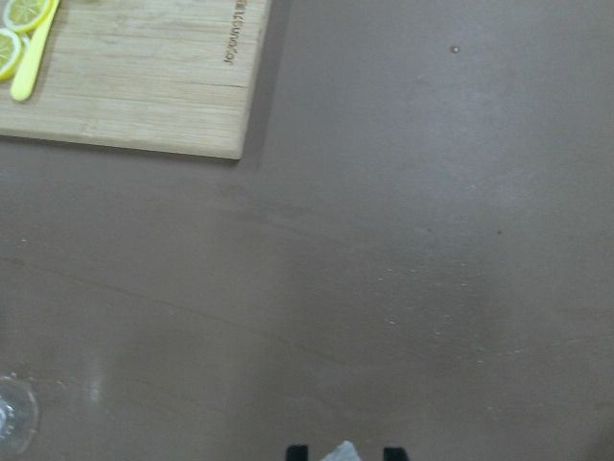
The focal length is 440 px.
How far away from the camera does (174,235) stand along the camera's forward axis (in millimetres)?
394

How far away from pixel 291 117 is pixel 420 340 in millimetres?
224

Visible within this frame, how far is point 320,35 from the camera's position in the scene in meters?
0.424

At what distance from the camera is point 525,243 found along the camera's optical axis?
1.164 ft

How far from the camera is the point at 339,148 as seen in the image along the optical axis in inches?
15.52

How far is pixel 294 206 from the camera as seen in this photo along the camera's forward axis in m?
0.387

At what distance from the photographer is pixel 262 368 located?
358 mm

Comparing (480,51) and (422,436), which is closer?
(422,436)

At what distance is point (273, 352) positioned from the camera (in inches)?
14.16

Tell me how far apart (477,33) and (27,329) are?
1.587 feet

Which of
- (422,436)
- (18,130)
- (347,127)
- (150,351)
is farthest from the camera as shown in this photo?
(18,130)

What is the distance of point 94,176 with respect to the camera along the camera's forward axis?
0.419 meters

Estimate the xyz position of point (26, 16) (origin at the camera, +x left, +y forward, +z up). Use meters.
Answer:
(0.283, 0.442, 0.213)

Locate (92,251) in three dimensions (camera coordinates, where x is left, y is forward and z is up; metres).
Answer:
(0.195, 0.401, -0.020)

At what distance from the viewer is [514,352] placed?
0.337m

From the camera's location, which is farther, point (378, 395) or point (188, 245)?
point (188, 245)

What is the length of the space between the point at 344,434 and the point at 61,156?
1.188 feet

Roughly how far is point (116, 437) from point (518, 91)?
1.462ft

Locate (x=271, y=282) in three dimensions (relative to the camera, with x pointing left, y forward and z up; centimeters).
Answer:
(3.0, 37.3, -4.5)

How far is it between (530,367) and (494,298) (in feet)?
0.183

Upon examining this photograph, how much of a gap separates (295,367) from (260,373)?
28 millimetres

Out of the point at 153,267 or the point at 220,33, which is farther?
the point at 220,33

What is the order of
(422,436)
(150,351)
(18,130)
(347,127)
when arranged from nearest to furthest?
(422,436)
(150,351)
(347,127)
(18,130)
